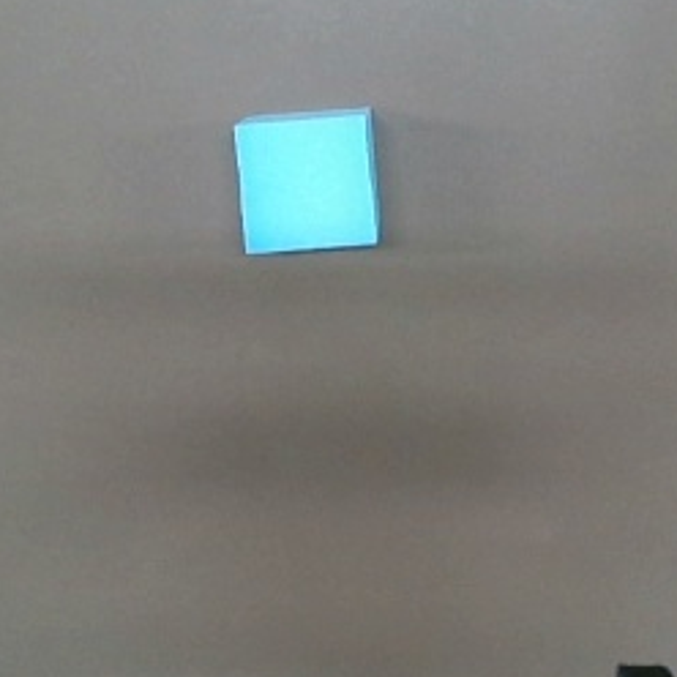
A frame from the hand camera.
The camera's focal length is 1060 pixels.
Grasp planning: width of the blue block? 6.1 cm
